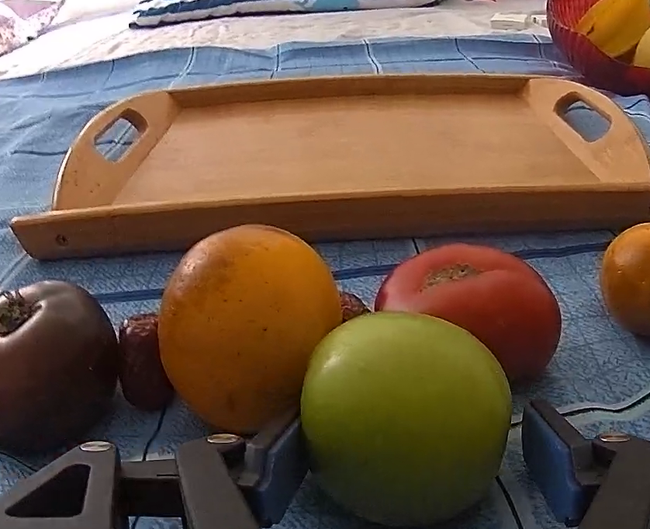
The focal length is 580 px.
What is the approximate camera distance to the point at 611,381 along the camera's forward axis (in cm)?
18.7

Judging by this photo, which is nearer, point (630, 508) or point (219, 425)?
point (630, 508)

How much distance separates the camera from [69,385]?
0.174 metres

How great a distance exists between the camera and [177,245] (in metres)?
0.291

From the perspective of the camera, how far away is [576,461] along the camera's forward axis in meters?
0.094

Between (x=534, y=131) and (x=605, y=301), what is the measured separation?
219 mm

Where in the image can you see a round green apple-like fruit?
[402,415]

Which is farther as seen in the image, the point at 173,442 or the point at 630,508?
the point at 173,442

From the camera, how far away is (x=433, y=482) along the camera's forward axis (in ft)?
0.432

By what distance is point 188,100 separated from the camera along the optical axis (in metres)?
0.494

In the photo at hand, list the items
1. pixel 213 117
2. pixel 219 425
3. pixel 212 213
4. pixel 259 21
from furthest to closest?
pixel 259 21 > pixel 213 117 > pixel 212 213 > pixel 219 425

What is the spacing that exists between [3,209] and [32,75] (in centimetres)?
44.2

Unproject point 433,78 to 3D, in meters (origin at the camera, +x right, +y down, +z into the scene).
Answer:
(0.092, -0.163, 0.482)

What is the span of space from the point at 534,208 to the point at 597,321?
7.9cm

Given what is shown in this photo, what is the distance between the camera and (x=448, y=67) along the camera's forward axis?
59.5 cm

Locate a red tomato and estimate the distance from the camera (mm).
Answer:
[474, 302], 183 mm

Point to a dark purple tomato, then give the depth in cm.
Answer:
(34,364), 17.0 cm

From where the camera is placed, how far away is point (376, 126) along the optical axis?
42.0 centimetres

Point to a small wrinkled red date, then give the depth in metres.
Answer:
(141, 360), 0.189 metres

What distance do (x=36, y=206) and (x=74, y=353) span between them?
21.7 cm

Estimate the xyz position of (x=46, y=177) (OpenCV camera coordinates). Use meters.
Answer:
(-0.215, -0.065, 0.403)
